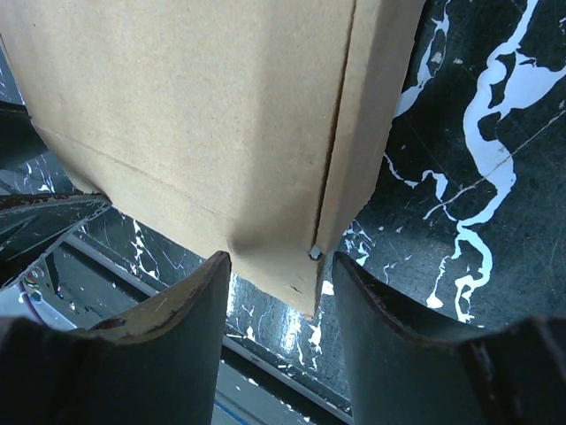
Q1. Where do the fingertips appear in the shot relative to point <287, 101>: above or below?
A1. Below

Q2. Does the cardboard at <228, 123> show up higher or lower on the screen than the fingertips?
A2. Higher

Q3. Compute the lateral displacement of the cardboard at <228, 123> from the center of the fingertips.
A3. Left by 1.8 cm

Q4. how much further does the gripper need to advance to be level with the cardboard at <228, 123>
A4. 1.7 cm

